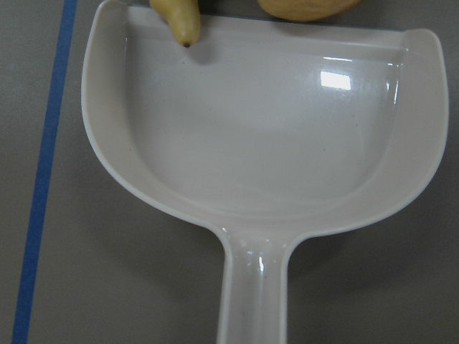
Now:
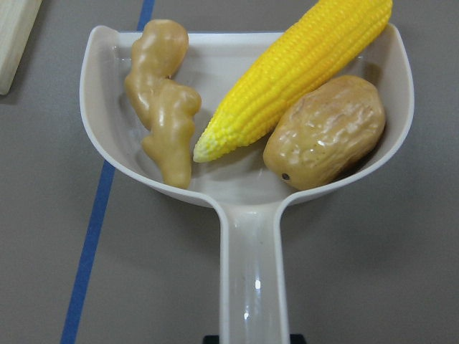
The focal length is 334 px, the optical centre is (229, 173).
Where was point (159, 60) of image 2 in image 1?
moved
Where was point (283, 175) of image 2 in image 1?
moved
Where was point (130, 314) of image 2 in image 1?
[80, 332]
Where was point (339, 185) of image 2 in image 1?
moved
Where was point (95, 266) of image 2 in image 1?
[37, 285]
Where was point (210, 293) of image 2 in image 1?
[164, 302]
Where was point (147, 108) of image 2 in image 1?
moved
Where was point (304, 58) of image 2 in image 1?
moved
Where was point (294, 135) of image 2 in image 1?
moved
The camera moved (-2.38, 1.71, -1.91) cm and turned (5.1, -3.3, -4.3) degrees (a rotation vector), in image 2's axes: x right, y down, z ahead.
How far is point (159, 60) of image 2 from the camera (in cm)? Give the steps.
Match in image 1: it moved, so can't triangulate
Estimated depth ≈ 23.4 cm
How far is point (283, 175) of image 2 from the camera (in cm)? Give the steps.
Match in image 1: it moved, so can't triangulate
Estimated depth ≈ 21.0 cm
